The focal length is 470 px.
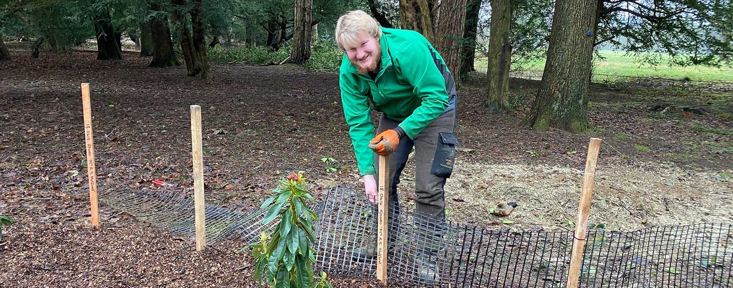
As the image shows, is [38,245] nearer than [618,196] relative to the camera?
Yes

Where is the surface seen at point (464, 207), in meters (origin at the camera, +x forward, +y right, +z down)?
(3.93, 0.82, 0.53)

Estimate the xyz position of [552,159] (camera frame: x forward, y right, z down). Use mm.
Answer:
(5266, 2089, 174)

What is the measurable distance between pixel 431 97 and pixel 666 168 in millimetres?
4085

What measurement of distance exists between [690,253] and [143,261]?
343 centimetres

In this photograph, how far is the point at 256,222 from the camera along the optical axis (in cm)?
321

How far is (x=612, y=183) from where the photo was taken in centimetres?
441

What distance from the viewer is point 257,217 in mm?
3330

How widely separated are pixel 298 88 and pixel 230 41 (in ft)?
60.3

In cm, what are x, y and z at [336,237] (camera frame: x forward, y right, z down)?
(303, -19, 61)

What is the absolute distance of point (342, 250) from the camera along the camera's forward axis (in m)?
2.93

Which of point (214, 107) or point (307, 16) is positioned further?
point (307, 16)

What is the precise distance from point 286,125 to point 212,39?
768 inches

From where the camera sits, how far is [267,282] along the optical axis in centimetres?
203

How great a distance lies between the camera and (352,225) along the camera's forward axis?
10.5ft

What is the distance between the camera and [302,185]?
198 cm

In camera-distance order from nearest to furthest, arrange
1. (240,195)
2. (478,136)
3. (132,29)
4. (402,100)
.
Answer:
(402,100) < (240,195) < (478,136) < (132,29)

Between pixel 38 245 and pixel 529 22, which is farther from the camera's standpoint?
pixel 529 22

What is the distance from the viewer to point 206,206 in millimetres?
3633

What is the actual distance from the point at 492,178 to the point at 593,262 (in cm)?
161

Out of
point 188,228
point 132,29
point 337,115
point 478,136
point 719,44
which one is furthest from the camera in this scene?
point 132,29

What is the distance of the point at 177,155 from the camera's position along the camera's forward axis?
16.4 ft

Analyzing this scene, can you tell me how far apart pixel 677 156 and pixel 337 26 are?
5.23 metres
